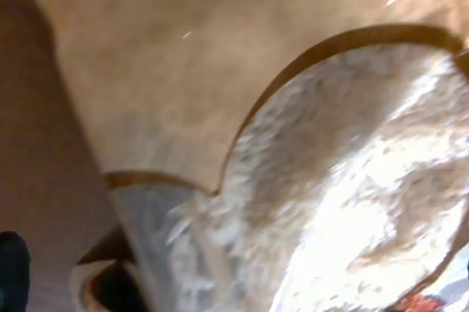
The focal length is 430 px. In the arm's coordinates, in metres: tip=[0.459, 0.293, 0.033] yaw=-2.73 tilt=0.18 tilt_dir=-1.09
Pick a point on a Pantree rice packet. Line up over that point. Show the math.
Pantree rice packet: at (290, 170)
Spot straight below the gripper: (261, 226)
Gap right in the image: about 0.008 m
Gap up in the image: about 0.015 m
Image right, in the arm's axes = (cos(yaw), sin(yaw)) = (cos(-2.73), sin(-2.73)) = (-0.916, -0.400)
Image up, in the arm's axes = (-sin(yaw), cos(yaw)) = (0.400, -0.916)
Move = gap right * image right + gap up * image up = 0.008 * (-0.916, -0.400) + 0.015 * (0.400, -0.916) = (-0.001, -0.017) m
Goal = tip + move = (0.459, 0.293) + (-0.001, -0.017) = (0.458, 0.276) m
Distance to move = sqrt((-0.001)^2 + (-0.017)^2) = 0.017 m
Lined up already (within 0.02 m)? 0.017 < 0.02, so yes
